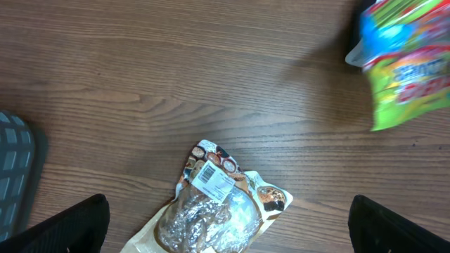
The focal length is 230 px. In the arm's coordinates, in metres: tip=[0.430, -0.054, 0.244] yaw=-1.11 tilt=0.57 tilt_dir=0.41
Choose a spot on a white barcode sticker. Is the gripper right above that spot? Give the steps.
White barcode sticker: at (211, 182)
Spot straight below the gripper: (220, 169)
Offset right in the picture: about -0.012 m
Offset up in the picture: about -0.017 m
Picture right, in the arm's axes = (cos(yaw), sin(yaw)) = (cos(-1.11), sin(-1.11)) = (0.445, -0.896)
Picture up, in the arm's axes = (-sin(yaw), cos(yaw)) = (0.896, 0.445)
Move = offset right * picture right + offset up * picture up = -0.012 * (0.445, -0.896) + (-0.017) * (0.896, 0.445) = (-0.021, 0.003) m
New position = tip + move = (0.430, -0.054) + (-0.021, 0.003) = (0.409, -0.051) m
Length of the move = sqrt((-0.021)^2 + 0.003^2) = 0.021 m
Lined up (within 0.02 m)? 0.021 >= 0.02, so no
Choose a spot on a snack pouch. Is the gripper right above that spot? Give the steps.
Snack pouch: at (226, 206)
Spot straight below the gripper: (220, 169)
Offset right in the picture: about 0.007 m
Offset up in the picture: about -0.049 m
Picture right, in the arm's axes = (cos(yaw), sin(yaw)) = (cos(-1.11), sin(-1.11)) = (0.445, -0.896)
Picture up, in the arm's axes = (-sin(yaw), cos(yaw)) = (0.896, 0.445)
Move = offset right * picture right + offset up * picture up = 0.007 * (0.445, -0.896) + (-0.049) * (0.896, 0.445) = (-0.041, -0.028) m
New position = tip + move = (0.430, -0.054) + (-0.041, -0.028) = (0.389, -0.082) m
Length of the move = sqrt((-0.041)^2 + (-0.028)^2) = 0.050 m
Lined up (within 0.02 m)? 0.050 >= 0.02, so no
